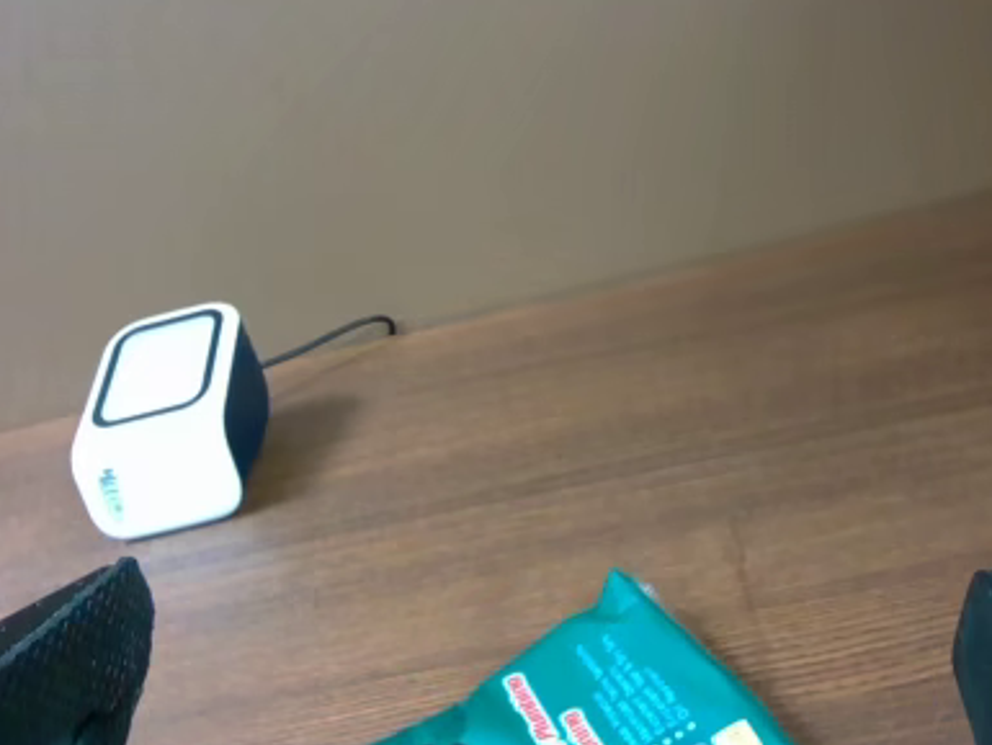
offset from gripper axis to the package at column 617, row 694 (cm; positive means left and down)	[-2, 16]
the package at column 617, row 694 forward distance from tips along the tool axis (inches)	5
